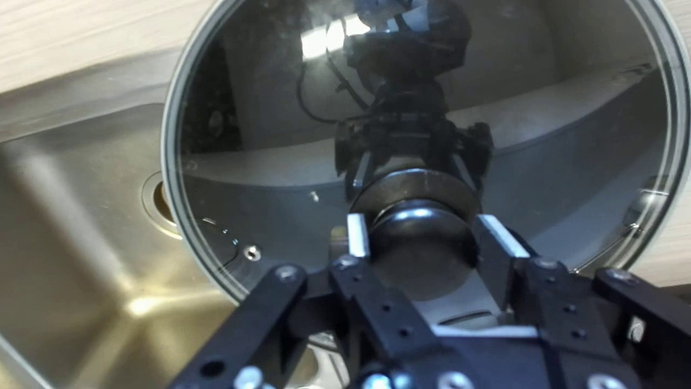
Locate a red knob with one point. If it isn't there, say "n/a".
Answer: n/a
